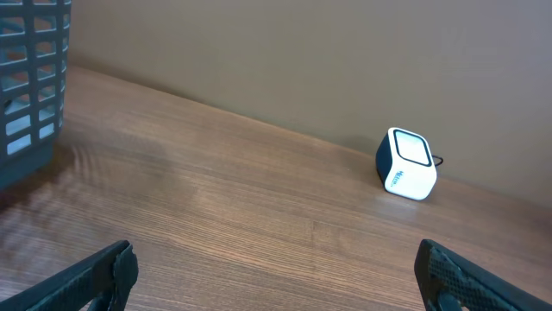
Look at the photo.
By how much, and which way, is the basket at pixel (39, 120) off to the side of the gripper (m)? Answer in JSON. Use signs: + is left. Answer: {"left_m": 0.244}
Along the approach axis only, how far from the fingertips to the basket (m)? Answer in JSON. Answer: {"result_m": 0.200}
